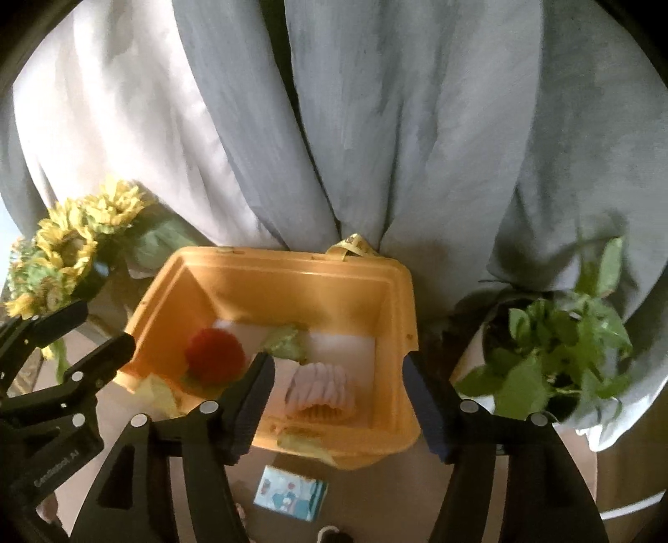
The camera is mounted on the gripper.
If you measured straight from the red pom-pom seen at (x=215, y=354) to the potted plant seen at (x=555, y=354) with a ruler, what would you get?
A) 34.2 cm
B) 8.8 cm
C) 17.4 cm
Answer:
A) 34.2 cm
If you measured straight from the green scrap seen at (x=285, y=345) to the brown tabletop seen at (x=375, y=492) with a ruler, what would you get?
A) 21.8 cm
B) 40.9 cm
Answer:
A) 21.8 cm
If you measured straight from the spot at pixel (x=397, y=229) to the small printed tissue pack seen at (x=290, y=492) with a ruler, what would you get?
A) 47.2 cm
B) 29.6 cm
Answer:
B) 29.6 cm
If you measured straight from the spot at pixel (x=419, y=444) to the spot at pixel (x=379, y=338) with a ruler, what would you get?
A) 15.0 cm
B) 8.9 cm
Answer:
A) 15.0 cm
If you measured straight from the spot at pixel (x=456, y=353) to the spot at pixel (x=241, y=360) with a ruler, what would you get?
A) 4.2 cm
B) 29.5 cm
C) 8.1 cm
D) 15.4 cm
Answer:
B) 29.5 cm
